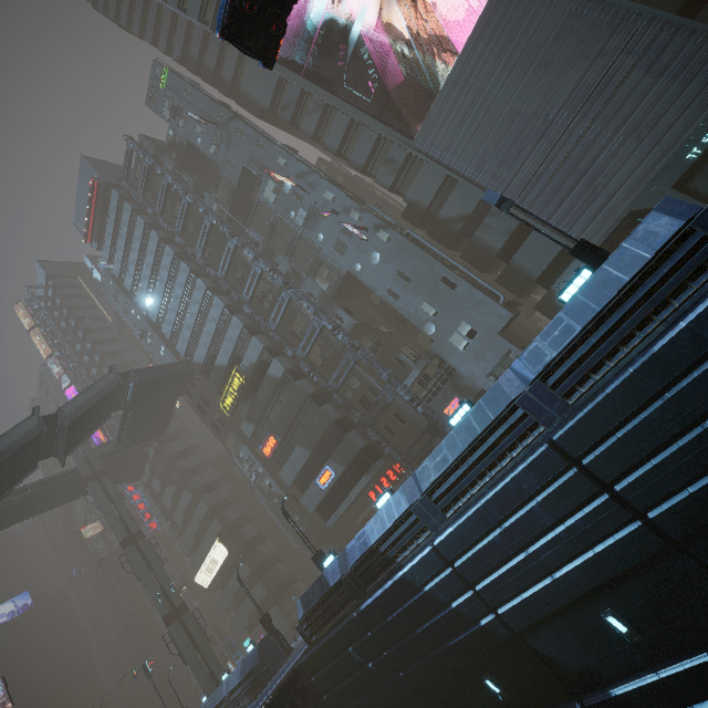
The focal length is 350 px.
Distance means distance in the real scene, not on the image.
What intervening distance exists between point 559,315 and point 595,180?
38.5 feet

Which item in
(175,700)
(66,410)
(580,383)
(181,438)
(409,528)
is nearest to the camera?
(580,383)

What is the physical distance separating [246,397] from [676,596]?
30468 millimetres

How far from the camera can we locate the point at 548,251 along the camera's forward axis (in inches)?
851

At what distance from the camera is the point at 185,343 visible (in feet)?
122

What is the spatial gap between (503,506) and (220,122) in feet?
127

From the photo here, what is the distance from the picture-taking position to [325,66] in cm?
4262

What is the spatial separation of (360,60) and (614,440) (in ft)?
135

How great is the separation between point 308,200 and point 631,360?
26.1 meters

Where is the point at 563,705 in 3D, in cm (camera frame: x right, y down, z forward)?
(677, 1134, 1143)

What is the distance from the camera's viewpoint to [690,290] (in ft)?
27.6

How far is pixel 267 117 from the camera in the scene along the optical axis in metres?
33.3

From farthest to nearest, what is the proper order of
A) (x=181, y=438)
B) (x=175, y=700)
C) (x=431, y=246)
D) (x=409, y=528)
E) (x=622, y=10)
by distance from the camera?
(x=175, y=700), (x=181, y=438), (x=431, y=246), (x=622, y=10), (x=409, y=528)

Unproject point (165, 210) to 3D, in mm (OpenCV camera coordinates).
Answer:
(-21662, -16453, 40656)

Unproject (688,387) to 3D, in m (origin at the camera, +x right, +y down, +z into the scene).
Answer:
(7.91, 0.80, 8.37)

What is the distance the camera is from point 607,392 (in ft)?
30.5

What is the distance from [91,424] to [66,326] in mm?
39727

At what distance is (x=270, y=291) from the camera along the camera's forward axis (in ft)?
109

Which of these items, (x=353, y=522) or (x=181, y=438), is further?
(x=181, y=438)

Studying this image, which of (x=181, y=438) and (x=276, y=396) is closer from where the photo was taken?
(x=276, y=396)

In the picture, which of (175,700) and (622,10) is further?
(175,700)

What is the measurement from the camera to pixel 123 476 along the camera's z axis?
156 ft

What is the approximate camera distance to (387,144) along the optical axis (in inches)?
1051
